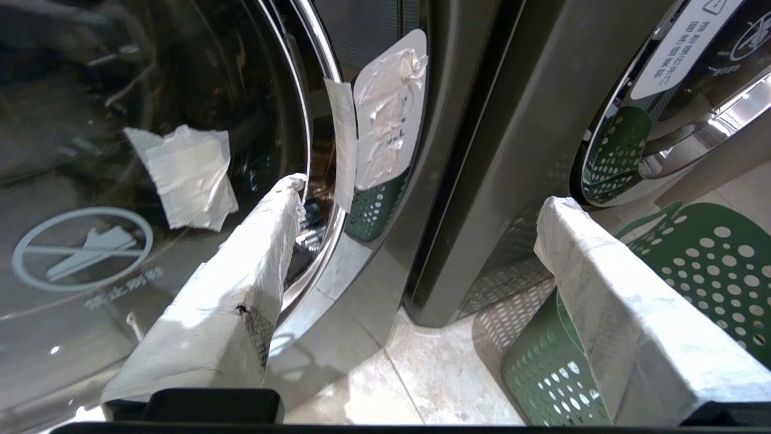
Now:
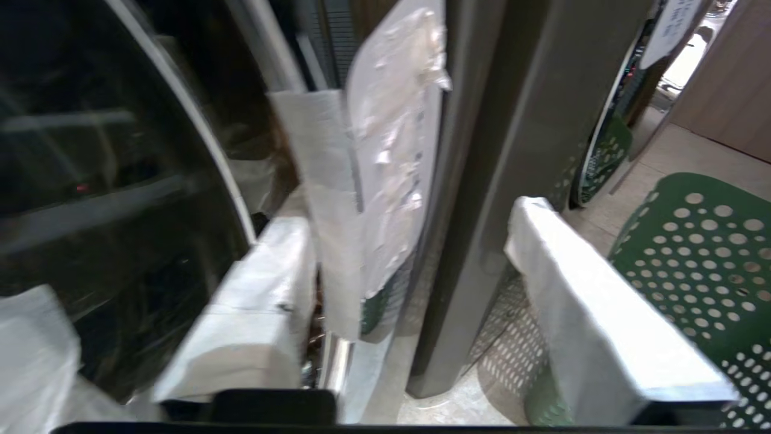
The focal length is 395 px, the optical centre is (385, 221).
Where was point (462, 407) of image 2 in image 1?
[451, 344]
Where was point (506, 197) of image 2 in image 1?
[509, 173]
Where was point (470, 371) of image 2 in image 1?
[466, 318]
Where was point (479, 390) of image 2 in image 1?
[469, 336]
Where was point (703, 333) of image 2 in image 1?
hidden
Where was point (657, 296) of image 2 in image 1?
hidden
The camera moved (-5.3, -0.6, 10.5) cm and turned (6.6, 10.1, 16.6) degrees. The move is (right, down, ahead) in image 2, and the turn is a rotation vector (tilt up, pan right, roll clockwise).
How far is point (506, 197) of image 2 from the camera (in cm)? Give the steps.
In image 1: (509, 173)
Lens distortion: small
Corrected for the turn = (509, 173) rotated by (-6.6, -10.1, -16.6) degrees = (424, 197)
Shift in x = 424 − 506 = -82 px
Pixels from centre = 424 − 385 = 39 px
Depth = (focal length × move right − pixels from centre × move ahead) / shift = (395 × (-5.3) − 39 × 10.5) / (-82) = (-2093.5 − 409.5) / (-82) = -2503 / (-82) = 30.5 cm
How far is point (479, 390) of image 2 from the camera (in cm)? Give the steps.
In image 1: (469, 336)
Lens distortion: small
Corrected for the turn = (469, 336) rotated by (-6.6, -10.1, -16.6) degrees = (437, 363)
Shift in x = 437 − 479 = -42 px
Pixels from centre = 437 − 385 = 52 px
Depth = (focal length × move right − pixels from centre × move ahead) / shift = (395 × (-5.3) − 52 × 10.5) / (-42) = (-2093.5 − 546) / (-42) = -2639.5 / (-42) = 62.8 cm
